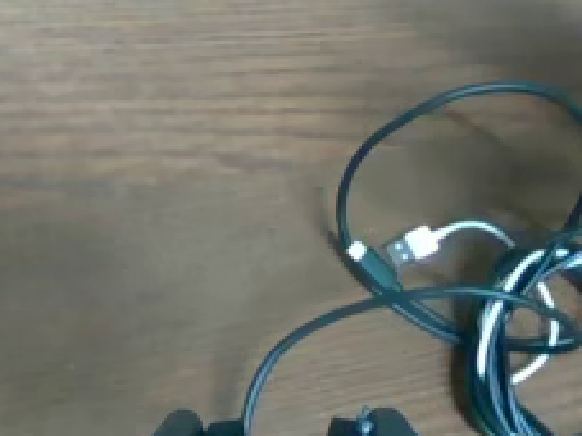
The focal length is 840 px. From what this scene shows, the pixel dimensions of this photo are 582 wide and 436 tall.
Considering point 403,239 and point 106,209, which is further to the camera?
point 403,239

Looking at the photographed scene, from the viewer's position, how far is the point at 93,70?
0.44 meters

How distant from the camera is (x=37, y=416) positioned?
35.3 cm

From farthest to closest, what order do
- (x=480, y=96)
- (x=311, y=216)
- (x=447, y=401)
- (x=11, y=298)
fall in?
(x=480, y=96) > (x=311, y=216) > (x=447, y=401) > (x=11, y=298)

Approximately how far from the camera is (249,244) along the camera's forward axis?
0.42m

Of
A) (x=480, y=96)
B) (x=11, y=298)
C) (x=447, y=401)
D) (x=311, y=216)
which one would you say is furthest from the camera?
(x=480, y=96)

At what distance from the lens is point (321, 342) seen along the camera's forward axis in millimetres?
401

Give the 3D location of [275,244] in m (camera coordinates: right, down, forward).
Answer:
(-0.008, 0.013, 0.420)

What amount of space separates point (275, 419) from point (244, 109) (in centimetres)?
16.9

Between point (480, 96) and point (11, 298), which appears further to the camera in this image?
point (480, 96)

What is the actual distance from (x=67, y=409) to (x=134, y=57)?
0.20 metres

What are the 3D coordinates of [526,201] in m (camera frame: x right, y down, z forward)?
(0.133, -0.010, 0.473)

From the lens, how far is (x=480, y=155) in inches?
18.96

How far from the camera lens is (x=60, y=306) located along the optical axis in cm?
37.7

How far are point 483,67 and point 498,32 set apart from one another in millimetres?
36

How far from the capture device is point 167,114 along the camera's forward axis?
17.39 inches

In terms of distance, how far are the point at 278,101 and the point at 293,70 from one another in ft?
0.08

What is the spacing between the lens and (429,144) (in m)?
0.47

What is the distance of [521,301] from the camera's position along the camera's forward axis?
414 millimetres

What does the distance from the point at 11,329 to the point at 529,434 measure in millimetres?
238

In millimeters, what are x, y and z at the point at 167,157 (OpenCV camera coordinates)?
(-63, -32, 429)

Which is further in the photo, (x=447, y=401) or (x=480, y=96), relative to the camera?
(x=480, y=96)

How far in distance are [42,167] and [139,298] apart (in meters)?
0.08
